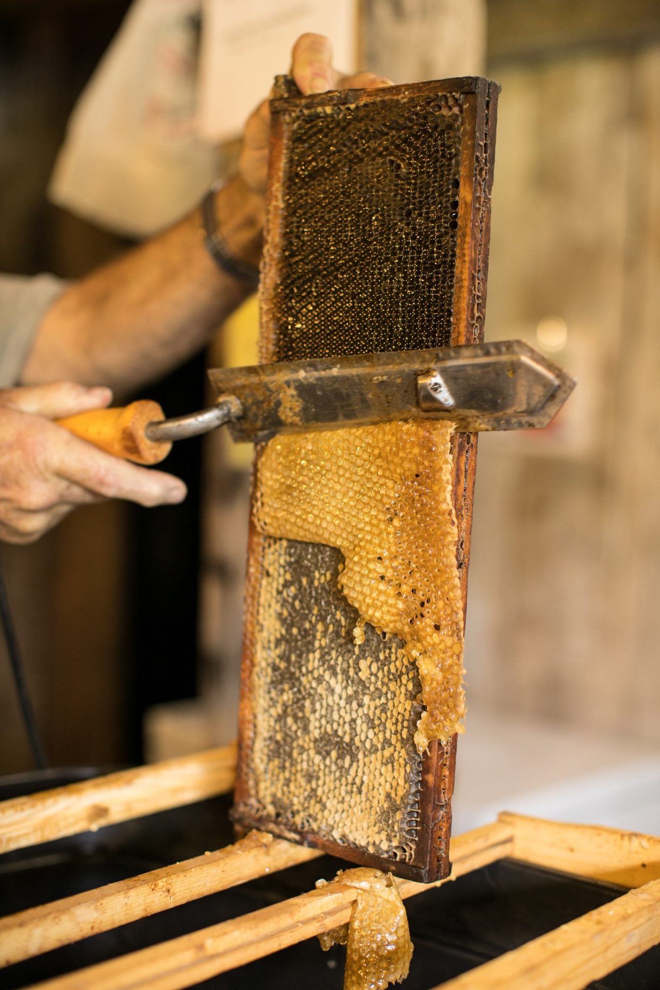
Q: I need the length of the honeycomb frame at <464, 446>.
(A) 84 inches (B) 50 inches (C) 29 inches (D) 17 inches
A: D
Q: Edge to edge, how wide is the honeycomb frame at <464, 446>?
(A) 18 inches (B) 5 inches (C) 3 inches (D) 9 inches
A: B
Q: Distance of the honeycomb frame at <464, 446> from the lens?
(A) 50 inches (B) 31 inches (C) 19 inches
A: B
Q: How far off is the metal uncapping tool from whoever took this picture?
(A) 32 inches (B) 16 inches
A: A
